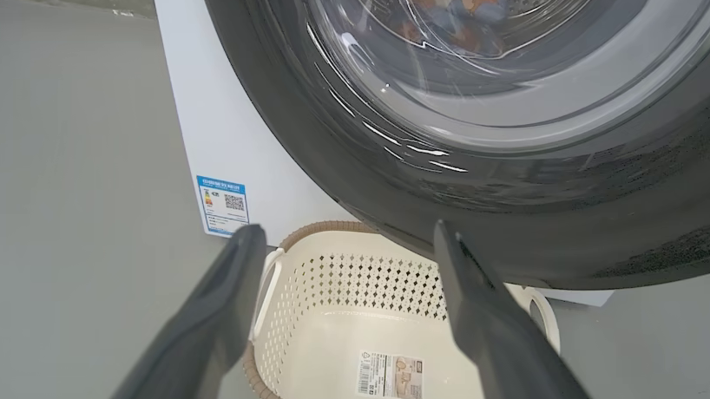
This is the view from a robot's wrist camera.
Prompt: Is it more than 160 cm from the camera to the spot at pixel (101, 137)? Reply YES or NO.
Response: NO

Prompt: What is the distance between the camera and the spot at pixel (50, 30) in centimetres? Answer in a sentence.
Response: The spot at pixel (50, 30) sits 102.2 cm from the camera.

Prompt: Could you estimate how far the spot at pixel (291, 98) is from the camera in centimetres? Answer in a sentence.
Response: In this image, the depth of the spot at pixel (291, 98) is roughly 39.2 cm.

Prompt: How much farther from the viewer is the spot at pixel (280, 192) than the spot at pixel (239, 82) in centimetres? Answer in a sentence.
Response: From the viewpoint, the spot at pixel (280, 192) is farther than the spot at pixel (239, 82) by approximately 10.7 cm.

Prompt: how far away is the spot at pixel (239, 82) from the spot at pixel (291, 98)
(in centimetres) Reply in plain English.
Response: Straight-line distance, the spot at pixel (291, 98) to the spot at pixel (239, 82): 7.4 cm.

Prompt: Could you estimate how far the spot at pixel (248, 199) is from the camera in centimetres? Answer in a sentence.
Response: The estimated depth of the spot at pixel (248, 199) from the camera is 55.7 cm.

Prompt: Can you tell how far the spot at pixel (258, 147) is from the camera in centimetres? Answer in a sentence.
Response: From the look of it, the spot at pixel (258, 147) is 48.7 cm from the camera.

